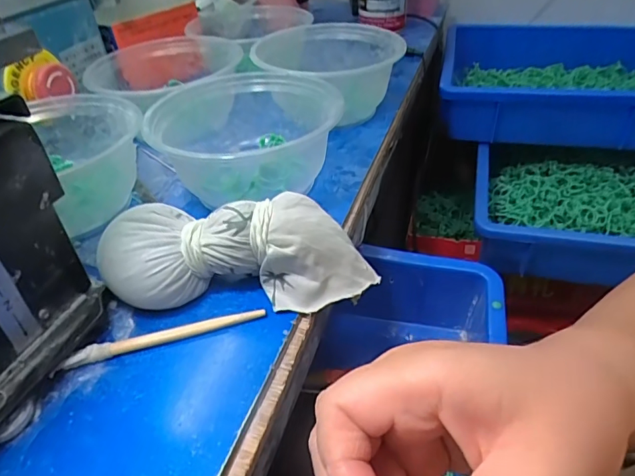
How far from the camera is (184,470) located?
0.630 ft

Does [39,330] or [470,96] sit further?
[470,96]

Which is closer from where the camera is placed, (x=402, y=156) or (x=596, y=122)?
(x=596, y=122)

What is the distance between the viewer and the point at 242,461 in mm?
198

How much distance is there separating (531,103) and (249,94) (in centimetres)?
35.3

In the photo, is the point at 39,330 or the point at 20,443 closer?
the point at 20,443

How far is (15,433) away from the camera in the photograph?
0.205m

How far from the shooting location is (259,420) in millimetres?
212

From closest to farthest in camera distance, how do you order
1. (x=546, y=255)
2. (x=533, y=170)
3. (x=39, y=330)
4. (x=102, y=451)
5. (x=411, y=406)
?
(x=411, y=406)
(x=102, y=451)
(x=39, y=330)
(x=546, y=255)
(x=533, y=170)

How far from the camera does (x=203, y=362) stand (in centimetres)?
23.2

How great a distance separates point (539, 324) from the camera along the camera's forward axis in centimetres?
65.8

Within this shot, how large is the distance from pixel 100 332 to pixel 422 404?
18.1 cm

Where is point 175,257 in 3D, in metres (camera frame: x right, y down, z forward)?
(-0.075, 0.010, 0.247)

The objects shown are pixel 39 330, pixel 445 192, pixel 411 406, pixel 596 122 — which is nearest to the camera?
pixel 411 406

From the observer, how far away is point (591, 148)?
23.67 inches

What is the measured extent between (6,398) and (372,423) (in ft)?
0.538

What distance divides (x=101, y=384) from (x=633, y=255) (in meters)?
0.493

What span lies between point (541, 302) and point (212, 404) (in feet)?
1.713

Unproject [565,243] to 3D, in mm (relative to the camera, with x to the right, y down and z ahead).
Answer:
(249, 6, 469)

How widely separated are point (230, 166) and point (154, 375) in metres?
0.149

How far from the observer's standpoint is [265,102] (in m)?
0.376

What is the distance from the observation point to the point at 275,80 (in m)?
0.370

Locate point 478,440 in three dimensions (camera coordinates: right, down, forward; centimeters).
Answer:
(5.2, 6.5, 15.0)
